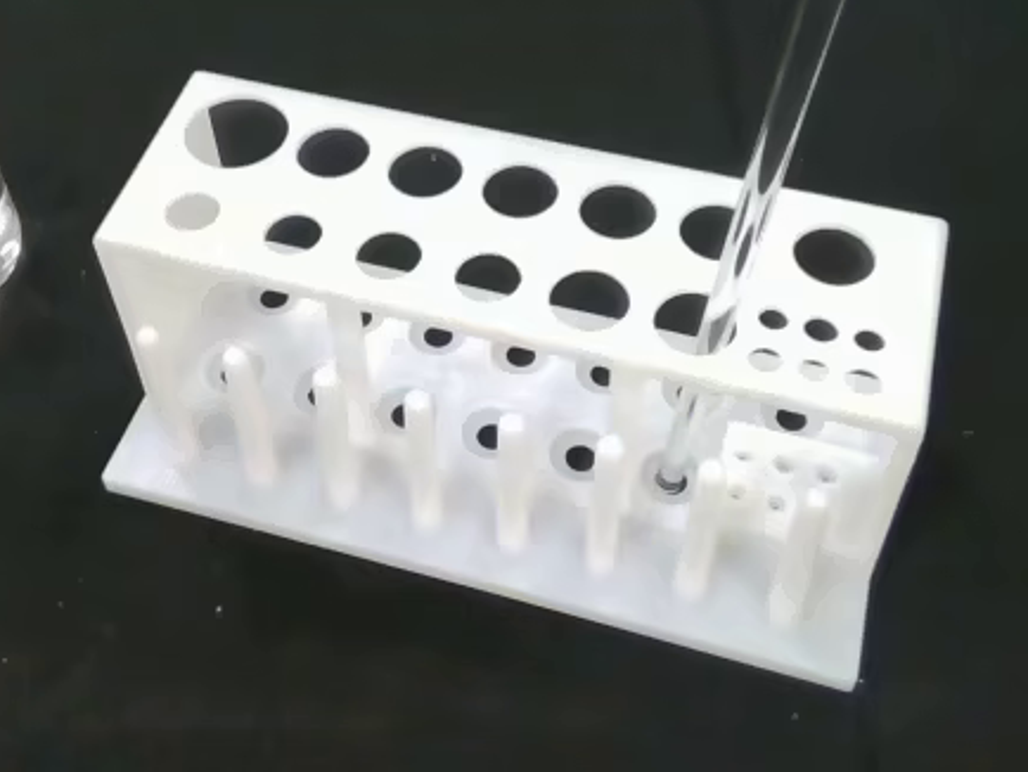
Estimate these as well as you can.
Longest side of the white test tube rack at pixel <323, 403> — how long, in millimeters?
225 millimeters
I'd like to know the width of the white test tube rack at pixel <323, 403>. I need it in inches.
5.2 inches
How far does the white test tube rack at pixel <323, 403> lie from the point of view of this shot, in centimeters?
39.7 centimeters
